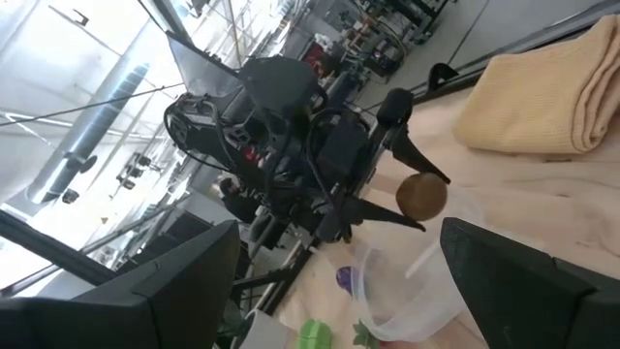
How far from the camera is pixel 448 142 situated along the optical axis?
504 mm

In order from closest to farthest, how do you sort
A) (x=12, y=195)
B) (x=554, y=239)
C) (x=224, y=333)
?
(x=554, y=239)
(x=224, y=333)
(x=12, y=195)

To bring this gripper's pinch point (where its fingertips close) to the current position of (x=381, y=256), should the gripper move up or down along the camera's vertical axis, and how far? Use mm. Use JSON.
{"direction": "down", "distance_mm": 94}

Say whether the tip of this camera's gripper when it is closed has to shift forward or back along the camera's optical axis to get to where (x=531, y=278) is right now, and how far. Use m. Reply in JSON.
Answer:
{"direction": "back", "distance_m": 0.041}

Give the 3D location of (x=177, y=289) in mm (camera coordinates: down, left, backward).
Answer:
(24, 29, -67)

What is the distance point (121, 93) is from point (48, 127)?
31.51 inches

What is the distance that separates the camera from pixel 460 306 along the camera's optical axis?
0.958 feet

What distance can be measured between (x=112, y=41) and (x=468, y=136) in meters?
4.196

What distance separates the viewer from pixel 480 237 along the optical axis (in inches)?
3.41

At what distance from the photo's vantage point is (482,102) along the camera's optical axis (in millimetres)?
406

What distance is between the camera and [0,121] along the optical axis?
2.905 m

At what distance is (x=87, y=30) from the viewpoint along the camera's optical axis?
3.222 meters

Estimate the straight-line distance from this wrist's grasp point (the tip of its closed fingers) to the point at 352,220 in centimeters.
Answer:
22.6

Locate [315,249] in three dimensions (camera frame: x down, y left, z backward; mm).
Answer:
(172, -8, -748)

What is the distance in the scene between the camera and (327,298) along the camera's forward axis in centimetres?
55.1

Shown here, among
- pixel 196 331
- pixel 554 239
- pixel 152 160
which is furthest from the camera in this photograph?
pixel 152 160

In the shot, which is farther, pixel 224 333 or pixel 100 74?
pixel 100 74

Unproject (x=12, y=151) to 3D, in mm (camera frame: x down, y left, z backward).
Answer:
(-251, 2982, -3106)

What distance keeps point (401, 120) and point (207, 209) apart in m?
4.513

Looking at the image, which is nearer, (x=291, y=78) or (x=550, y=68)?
(x=291, y=78)

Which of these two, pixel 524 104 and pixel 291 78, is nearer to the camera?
pixel 291 78

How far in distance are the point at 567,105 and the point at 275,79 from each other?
0.266 m

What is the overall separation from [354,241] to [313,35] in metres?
4.591

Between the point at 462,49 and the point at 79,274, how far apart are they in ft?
11.913

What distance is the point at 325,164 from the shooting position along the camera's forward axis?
1.015ft

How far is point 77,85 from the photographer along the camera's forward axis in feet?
11.238

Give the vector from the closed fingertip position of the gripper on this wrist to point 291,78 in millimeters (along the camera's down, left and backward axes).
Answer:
(-112, 30, -189)
